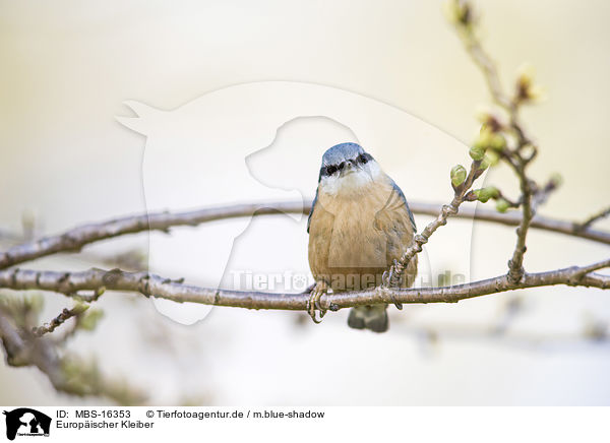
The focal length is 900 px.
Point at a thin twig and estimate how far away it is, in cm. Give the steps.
Pixel: (431, 228)
Endpoints: (384, 287), (480, 162)
Span in the image = √((480 - 384)² + (287 - 162)²) = 158 px
Real span ≈ 8.1 cm
Depth = focal length · real span / span in the image = 900 · 8.1 / 158 = 46.1 cm
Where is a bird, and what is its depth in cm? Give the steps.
Pixel: (356, 232)
Endpoints: (356, 144), (358, 327)
Span in the image = √((358 - 356)² + (327 - 144)²) = 183 px
Real span ≈ 11.6 cm
Depth = focal length · real span / span in the image = 900 · 11.6 / 183 = 57.0 cm
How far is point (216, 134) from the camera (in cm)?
57.6
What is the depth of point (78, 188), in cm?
72.5
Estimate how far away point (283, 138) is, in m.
0.548
